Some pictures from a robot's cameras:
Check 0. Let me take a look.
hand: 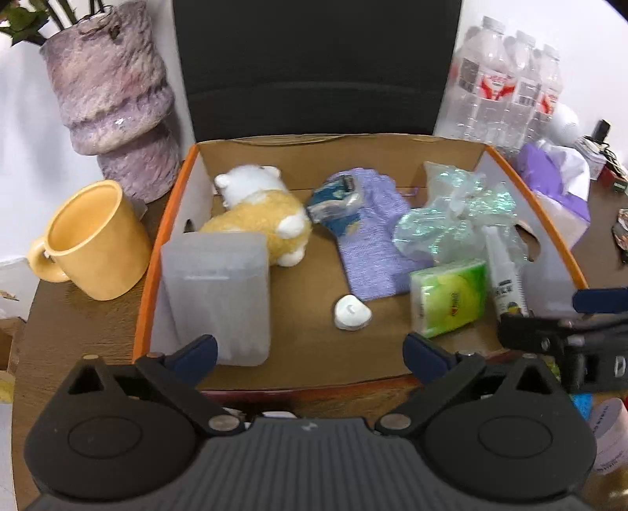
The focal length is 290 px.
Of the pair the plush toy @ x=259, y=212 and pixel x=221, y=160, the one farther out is pixel x=221, y=160.
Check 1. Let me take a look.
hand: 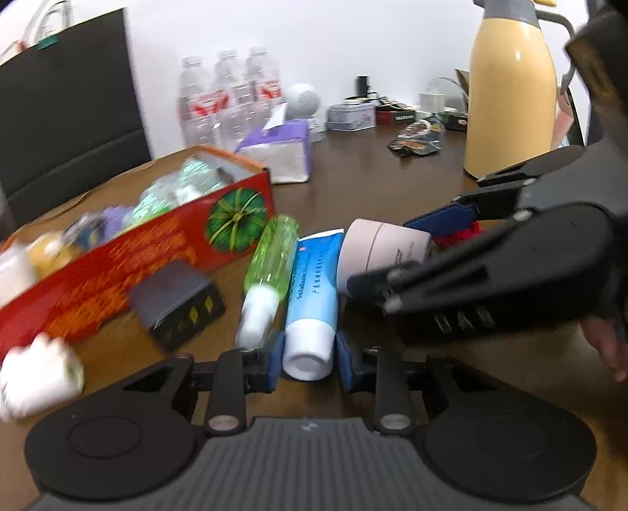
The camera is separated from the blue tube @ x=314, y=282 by 186 millimetres.
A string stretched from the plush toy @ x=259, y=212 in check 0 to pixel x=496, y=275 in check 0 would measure 204 millimetres.
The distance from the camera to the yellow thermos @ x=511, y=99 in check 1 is 265 millimetres.
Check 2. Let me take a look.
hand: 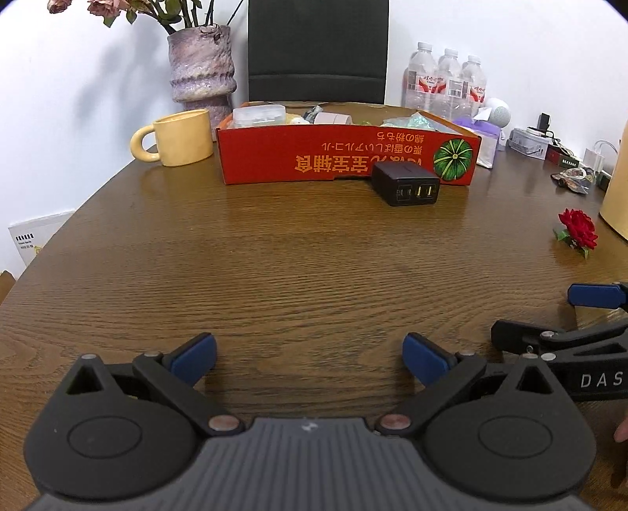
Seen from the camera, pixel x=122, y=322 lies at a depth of 169 millimetres.
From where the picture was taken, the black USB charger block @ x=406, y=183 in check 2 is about 284 millimetres away.
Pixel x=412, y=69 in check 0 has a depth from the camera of 222 millimetres.
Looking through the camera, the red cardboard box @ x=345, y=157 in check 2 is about 327 millimetres away.
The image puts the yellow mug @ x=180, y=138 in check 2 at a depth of 390 millimetres.
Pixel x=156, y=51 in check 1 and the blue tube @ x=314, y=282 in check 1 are 535 millimetres apart.
